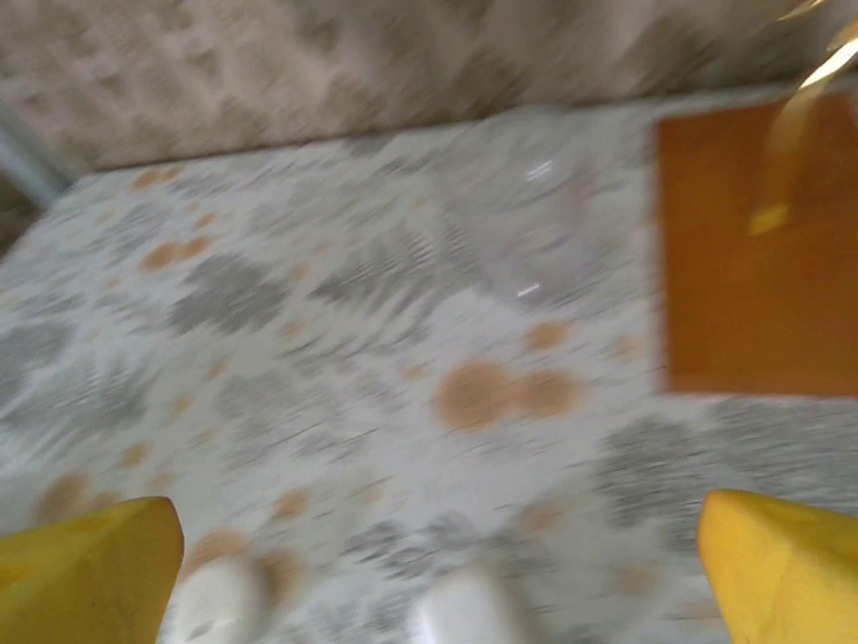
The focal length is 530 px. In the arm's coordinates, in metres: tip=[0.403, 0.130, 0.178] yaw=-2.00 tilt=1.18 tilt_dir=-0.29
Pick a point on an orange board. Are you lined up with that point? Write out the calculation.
Orange board: at (758, 256)
Spot straight below the gripper: below the image
Gap right in the image ≈ 0.134 m
Gap up in the image ≈ 0.170 m
Image right, in the arm's axes = (cos(yaw), sin(yaw)) = (cos(-2.00), sin(-2.00)) = (-0.416, -0.909)
Image up, in the arm's axes = (-sin(yaw), cos(yaw)) = (0.909, -0.416)
Move = gap right * image right + gap up * image up = 0.134 * (-0.416, -0.909) + 0.170 * (0.909, -0.416) = (0.099, -0.193) m
Goal = tip + move = (0.403, 0.130) + (0.099, -0.193) = (0.502, -0.063) m
Length of the move = sqrt(0.099^2 + (-0.193)^2) = 0.217 m
Lined up (within 0.02 m)? 0.217 >= 0.02, so no
